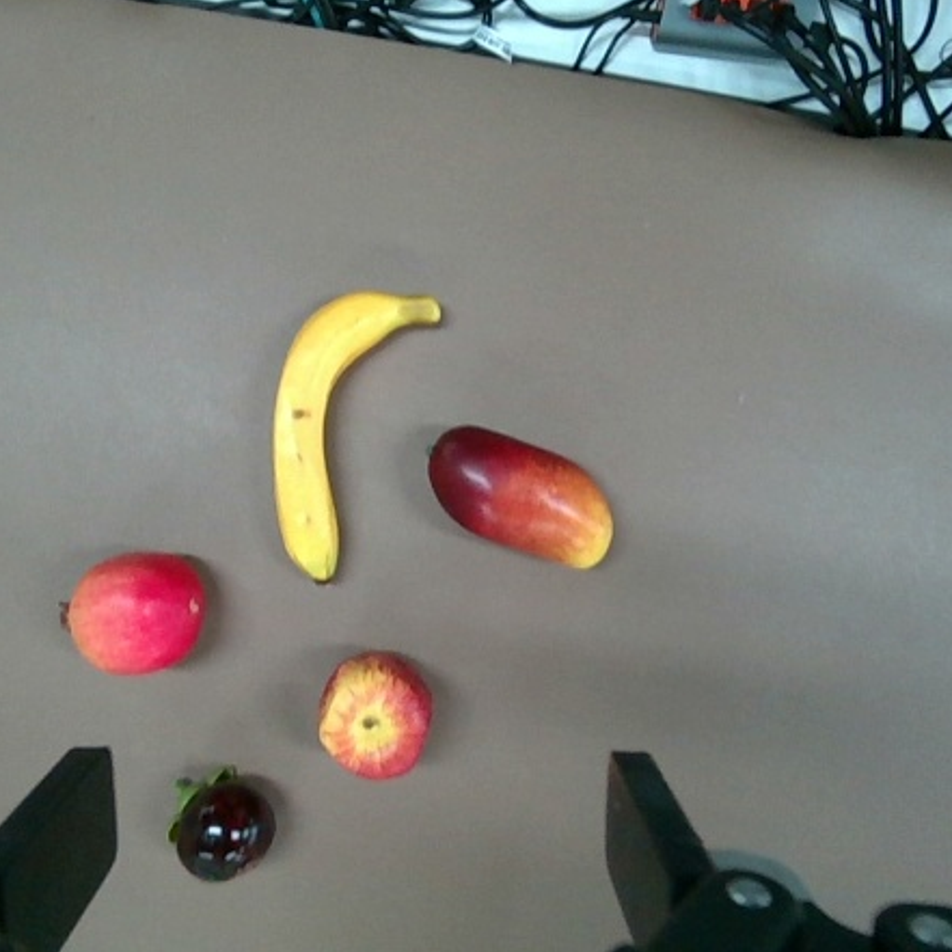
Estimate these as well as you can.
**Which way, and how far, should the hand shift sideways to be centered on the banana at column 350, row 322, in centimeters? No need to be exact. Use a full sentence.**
The horizontal offset in the image from the tool tip to the banana at column 350, row 322 is 3 centimeters left.

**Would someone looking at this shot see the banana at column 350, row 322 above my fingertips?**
Yes.

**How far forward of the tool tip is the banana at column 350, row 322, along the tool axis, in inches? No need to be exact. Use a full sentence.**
Depth-wise, along the approach, the banana at column 350, row 322 lies in front of the fingers by 15 inches.

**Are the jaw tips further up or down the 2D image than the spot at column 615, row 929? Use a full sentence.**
In the 2D image, the jaw tips appear further up.

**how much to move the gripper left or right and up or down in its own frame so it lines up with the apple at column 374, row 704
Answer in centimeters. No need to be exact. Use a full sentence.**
In the gripper's own frame, pointing the fingers straight at the apple at column 374, row 704 calls for a shift of 1 centimeter left and 10 centimeters down.

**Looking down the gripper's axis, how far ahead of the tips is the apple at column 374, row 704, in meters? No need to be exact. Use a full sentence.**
In the gripper's forward direction, the gap from the tips to the apple at column 374, row 704 measures 0.32 meters.

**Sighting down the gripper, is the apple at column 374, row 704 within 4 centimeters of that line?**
No.

